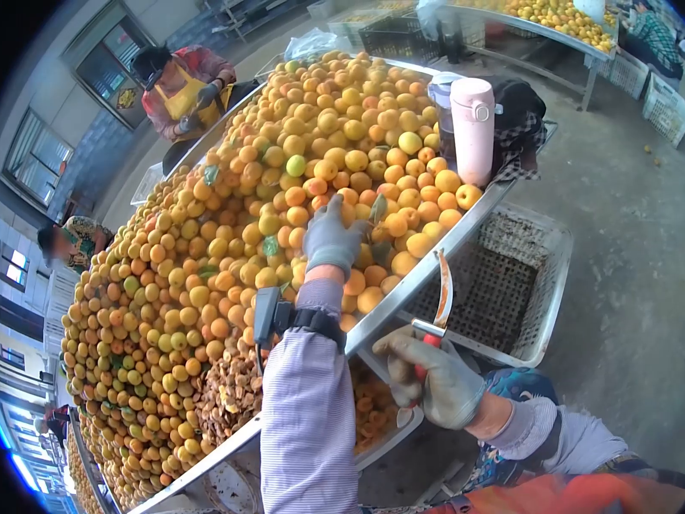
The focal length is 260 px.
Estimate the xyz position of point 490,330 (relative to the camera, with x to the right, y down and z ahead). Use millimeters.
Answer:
(441, 220, 676)

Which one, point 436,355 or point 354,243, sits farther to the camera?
point 354,243

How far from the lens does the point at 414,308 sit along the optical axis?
79.2cm

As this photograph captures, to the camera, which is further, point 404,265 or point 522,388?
point 404,265

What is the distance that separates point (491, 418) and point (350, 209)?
386mm

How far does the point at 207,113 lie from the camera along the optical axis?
1.021 metres

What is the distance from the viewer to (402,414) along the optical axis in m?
0.258

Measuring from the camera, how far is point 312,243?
37.5cm

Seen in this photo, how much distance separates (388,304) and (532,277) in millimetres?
624

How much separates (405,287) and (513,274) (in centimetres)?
55.9

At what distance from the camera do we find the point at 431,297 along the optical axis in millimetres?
787

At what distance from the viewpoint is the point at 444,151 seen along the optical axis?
1.503 ft

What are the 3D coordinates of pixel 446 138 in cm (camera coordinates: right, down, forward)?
(18.7, -22.2, 42.5)

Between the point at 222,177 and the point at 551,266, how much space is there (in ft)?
2.809

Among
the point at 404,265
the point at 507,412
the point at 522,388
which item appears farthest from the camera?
the point at 404,265

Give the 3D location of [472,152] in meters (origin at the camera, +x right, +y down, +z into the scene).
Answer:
(0.197, -0.164, 0.348)

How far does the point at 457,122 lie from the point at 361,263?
0.893 ft

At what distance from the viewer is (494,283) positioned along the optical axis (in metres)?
0.724

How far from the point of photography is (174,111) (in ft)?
3.020

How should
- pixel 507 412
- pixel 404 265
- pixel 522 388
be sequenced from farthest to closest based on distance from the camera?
pixel 404 265, pixel 522 388, pixel 507 412

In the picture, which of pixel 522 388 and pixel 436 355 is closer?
pixel 436 355

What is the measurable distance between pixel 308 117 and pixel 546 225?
0.639m

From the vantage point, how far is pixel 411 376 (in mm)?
245
